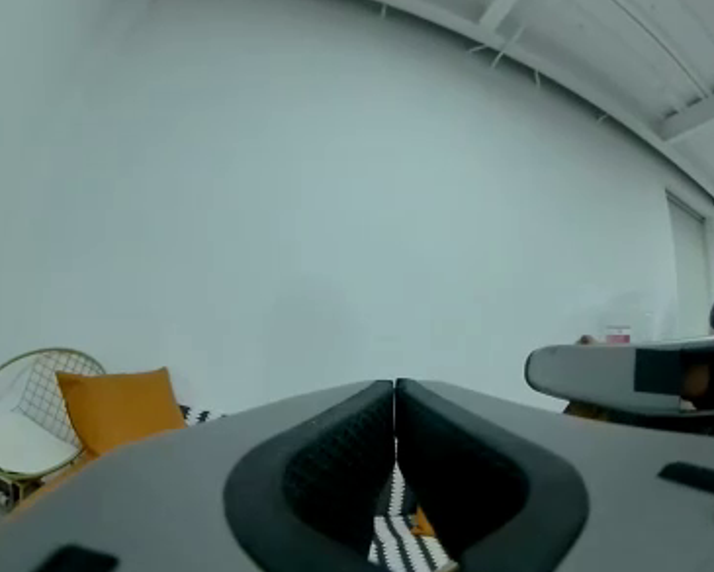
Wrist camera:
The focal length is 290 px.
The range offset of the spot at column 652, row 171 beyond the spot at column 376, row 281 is 54 centimeters.
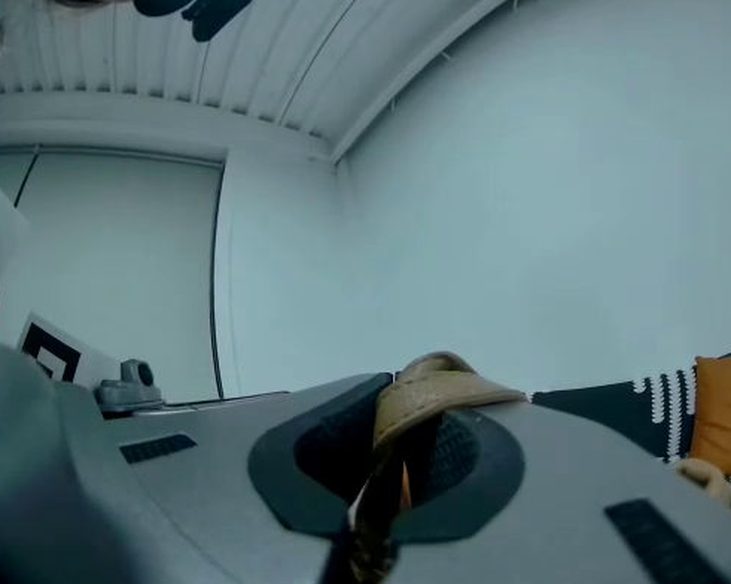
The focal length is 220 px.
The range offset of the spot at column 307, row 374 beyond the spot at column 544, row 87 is 94 centimeters.
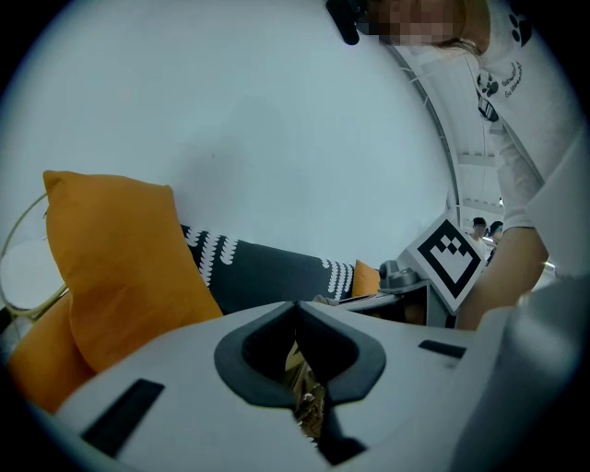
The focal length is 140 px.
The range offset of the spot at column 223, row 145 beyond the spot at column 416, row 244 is 34 centimeters.
